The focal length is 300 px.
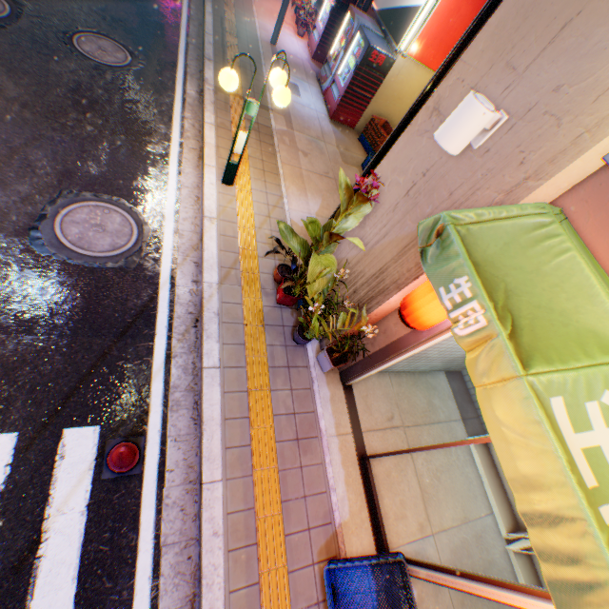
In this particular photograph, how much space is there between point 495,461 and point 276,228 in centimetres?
596

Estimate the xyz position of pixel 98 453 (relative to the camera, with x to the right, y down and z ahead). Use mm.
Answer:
(-2305, 1666, 3406)

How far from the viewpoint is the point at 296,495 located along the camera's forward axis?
3.90 metres

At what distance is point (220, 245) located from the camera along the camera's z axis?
17.3ft

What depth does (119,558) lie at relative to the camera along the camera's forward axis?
10.1ft

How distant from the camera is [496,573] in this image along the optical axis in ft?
15.1

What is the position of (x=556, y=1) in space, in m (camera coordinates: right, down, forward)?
(1.97, -2.37, 2.38)

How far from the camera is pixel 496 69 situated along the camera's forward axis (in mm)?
2777

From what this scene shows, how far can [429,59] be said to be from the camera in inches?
321

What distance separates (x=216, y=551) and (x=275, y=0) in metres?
17.5

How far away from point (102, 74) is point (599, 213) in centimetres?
853

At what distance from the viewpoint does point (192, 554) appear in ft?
10.9

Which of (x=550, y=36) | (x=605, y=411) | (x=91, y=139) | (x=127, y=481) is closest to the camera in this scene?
(x=605, y=411)

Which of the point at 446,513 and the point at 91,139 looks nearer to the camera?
the point at 446,513

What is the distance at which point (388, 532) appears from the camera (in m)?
4.20

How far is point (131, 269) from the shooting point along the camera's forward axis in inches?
180

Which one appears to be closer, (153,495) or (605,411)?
(605,411)

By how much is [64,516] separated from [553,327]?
463cm

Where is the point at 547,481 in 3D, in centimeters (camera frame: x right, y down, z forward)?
(125, 91, 157)

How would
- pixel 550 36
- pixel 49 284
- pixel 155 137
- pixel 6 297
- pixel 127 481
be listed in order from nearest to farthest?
1. pixel 550 36
2. pixel 127 481
3. pixel 6 297
4. pixel 49 284
5. pixel 155 137

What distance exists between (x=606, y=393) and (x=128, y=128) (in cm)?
765

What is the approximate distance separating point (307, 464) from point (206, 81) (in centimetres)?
866

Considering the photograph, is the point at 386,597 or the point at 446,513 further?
the point at 446,513
